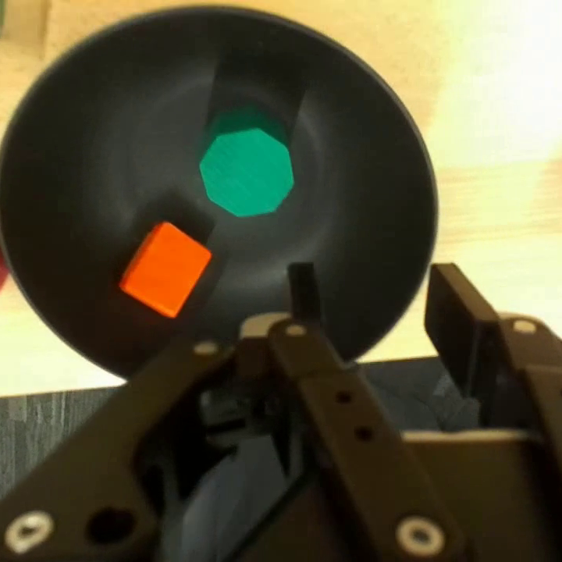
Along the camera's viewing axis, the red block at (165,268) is 0.27 metres out.
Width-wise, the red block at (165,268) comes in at 0.03 metres.
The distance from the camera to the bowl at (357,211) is 0.27 metres.
